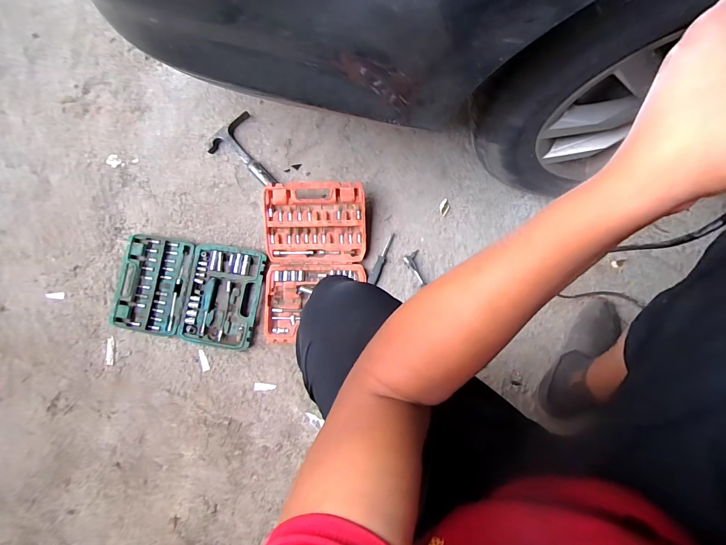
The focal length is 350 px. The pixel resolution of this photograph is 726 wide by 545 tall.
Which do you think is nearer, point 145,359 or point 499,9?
point 499,9

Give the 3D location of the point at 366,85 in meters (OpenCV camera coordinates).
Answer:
(0.005, -0.251, 0.470)

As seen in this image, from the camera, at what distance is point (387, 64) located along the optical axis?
42.7 centimetres

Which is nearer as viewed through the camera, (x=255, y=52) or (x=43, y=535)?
(x=255, y=52)

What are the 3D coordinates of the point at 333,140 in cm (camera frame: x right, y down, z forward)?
(-8.0, -35.8, 94.5)

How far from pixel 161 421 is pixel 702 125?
109.3 cm

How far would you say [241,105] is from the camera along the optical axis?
38.72 inches

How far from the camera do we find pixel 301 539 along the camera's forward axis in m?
0.225

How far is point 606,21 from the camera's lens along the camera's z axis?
0.377 m

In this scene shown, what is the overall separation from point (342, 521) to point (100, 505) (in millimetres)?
1019

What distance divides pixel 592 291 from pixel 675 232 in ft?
0.759

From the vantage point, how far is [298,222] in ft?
2.883

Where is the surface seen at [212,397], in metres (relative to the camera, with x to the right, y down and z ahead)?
(-0.385, 0.319, 0.891)

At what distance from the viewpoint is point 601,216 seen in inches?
8.55

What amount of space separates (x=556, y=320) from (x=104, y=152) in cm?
134.9

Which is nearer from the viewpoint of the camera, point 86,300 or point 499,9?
point 499,9

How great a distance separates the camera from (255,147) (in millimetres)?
971

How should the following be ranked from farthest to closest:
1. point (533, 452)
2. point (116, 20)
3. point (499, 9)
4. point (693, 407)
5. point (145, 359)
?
point (145, 359), point (116, 20), point (533, 452), point (693, 407), point (499, 9)

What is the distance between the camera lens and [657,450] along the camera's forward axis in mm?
397

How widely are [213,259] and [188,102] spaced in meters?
0.479

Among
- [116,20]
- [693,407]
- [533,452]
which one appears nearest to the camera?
[693,407]

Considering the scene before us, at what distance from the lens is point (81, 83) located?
103.0 centimetres

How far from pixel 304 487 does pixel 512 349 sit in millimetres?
696
